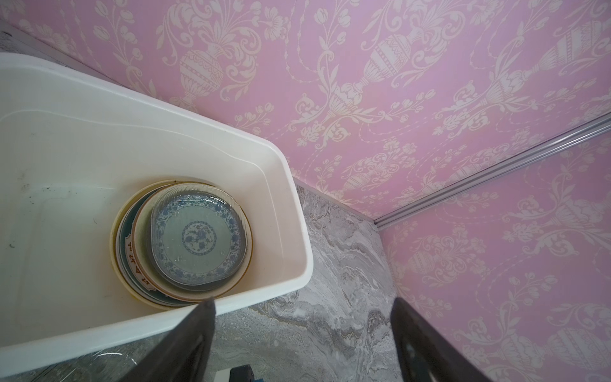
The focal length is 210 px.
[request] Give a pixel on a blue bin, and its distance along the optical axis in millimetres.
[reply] Not in view.
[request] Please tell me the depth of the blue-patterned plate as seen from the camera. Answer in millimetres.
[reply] 346 mm.
